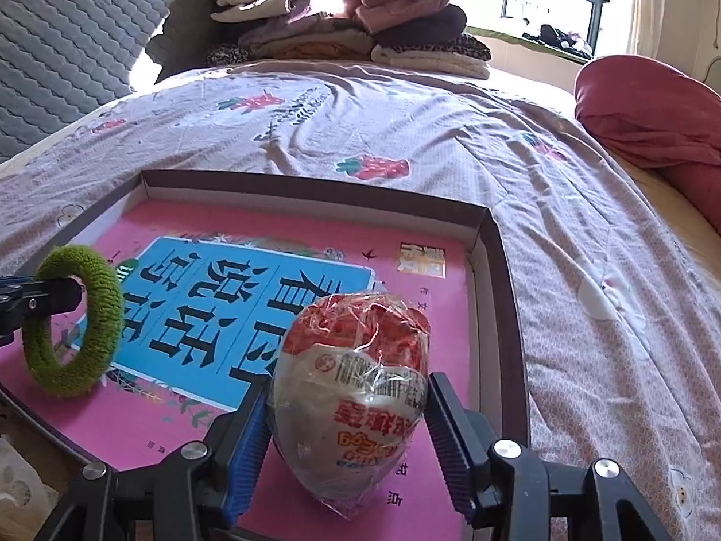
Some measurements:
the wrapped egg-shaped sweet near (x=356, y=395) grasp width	5 centimetres.
